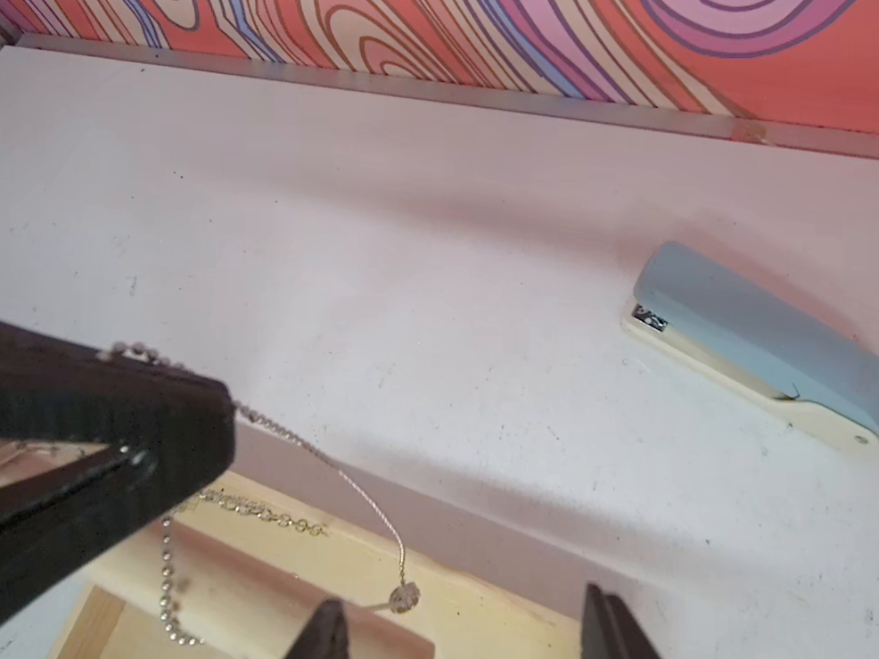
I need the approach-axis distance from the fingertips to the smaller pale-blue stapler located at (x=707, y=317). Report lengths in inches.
9.0 inches
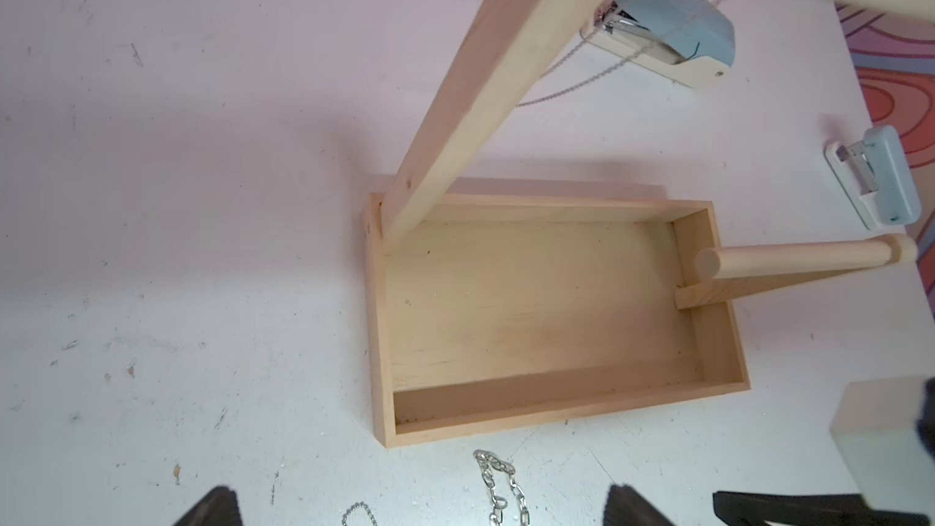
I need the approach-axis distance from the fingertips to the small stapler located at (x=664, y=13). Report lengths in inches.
14.2 inches
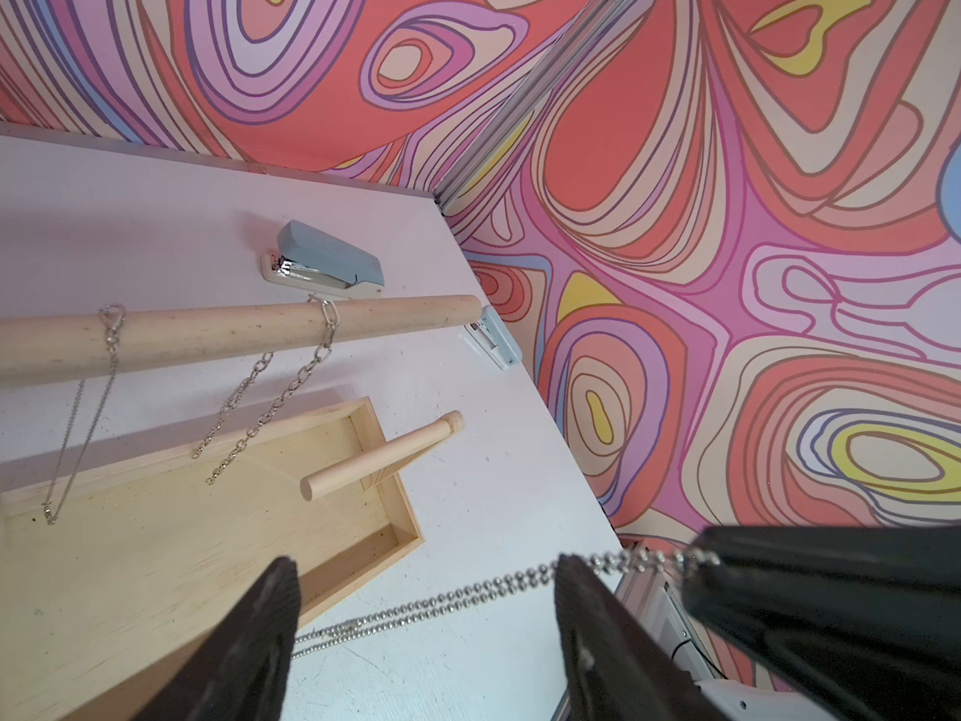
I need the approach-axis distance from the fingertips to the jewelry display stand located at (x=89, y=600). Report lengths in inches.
4.2 inches
